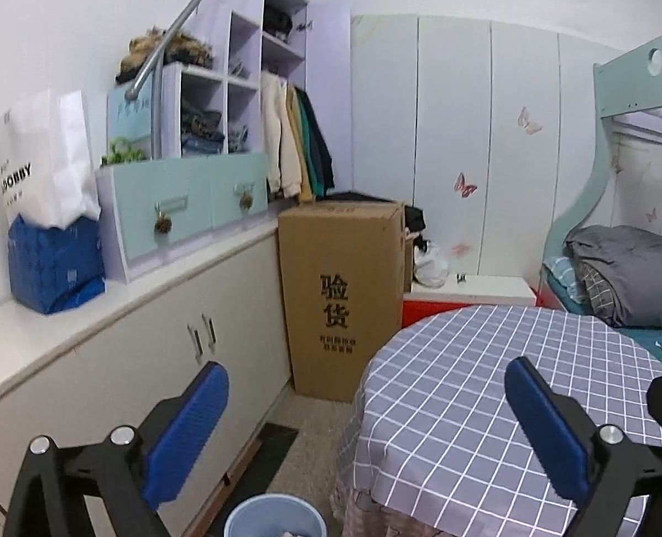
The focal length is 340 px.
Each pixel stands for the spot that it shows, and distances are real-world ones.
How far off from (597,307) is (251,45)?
6.004 ft

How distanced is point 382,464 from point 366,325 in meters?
0.96

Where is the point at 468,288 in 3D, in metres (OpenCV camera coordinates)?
(0.694, 0.103, 1.623)

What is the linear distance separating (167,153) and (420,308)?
1.30m

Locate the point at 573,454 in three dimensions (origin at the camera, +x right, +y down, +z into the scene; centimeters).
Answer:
(5.8, 4.7, 5.8)

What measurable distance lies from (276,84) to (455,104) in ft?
3.07

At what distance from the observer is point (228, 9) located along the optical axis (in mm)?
966

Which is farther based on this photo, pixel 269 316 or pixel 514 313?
pixel 269 316

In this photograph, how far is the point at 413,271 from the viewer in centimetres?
168.0

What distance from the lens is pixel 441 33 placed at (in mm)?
1462

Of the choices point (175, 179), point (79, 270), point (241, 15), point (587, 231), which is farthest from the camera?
point (587, 231)

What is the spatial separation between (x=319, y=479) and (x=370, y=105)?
70.43 inches

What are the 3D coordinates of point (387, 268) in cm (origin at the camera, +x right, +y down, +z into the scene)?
(20.3, -0.1, 121.6)

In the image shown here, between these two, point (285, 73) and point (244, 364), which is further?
point (285, 73)

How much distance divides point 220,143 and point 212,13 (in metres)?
0.56

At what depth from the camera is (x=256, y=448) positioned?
47.12 inches

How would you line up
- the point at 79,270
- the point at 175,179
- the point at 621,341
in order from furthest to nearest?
the point at 175,179
the point at 79,270
the point at 621,341

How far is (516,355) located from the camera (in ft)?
1.73

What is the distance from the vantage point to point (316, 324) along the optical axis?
1.38m

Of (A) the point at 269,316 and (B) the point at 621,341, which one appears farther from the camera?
(A) the point at 269,316

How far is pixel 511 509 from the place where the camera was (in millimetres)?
253

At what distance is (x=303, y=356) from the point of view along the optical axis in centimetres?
145.0

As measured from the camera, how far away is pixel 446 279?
1.72m
